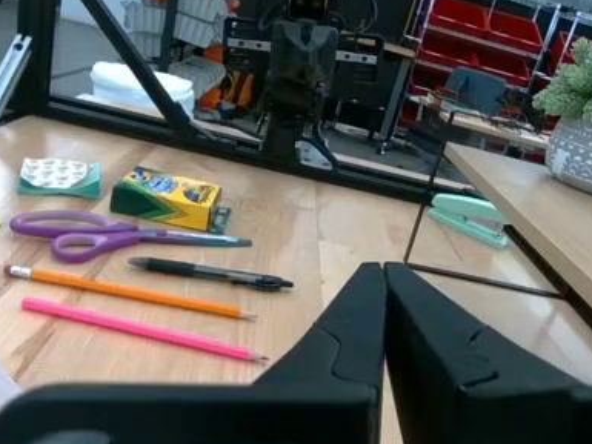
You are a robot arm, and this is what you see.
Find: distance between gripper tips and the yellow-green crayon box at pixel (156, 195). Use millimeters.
The fingertips are 426 millimeters from the yellow-green crayon box at pixel (156, 195).
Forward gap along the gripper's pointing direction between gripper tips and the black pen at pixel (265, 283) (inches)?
Something like 11.2 inches.
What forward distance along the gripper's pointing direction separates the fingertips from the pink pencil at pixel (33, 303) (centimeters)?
19.5 centimeters forward.
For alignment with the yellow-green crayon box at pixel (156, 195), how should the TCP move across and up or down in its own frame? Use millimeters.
The alignment correction needed for the yellow-green crayon box at pixel (156, 195) in gripper coordinates is 186 millimeters left and 118 millimeters down.
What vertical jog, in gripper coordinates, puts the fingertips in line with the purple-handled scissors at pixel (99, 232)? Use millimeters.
The gripper's vertical error to the purple-handled scissors at pixel (99, 232), expressed in its own frame, is 127 millimeters down.
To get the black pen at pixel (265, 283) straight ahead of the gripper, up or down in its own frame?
To aim directly at the black pen at pixel (265, 283), the end effector must shift, in its own frame, down.
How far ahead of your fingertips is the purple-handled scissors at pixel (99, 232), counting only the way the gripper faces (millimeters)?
About 297 millimeters along the axis.
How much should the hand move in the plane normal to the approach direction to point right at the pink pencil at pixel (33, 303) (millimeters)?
In gripper coordinates, pointing the fingers straight at the pink pencil at pixel (33, 303) calls for a shift of 216 millimeters left and 133 millimeters down.
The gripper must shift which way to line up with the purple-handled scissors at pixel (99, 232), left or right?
Confirmed: left.
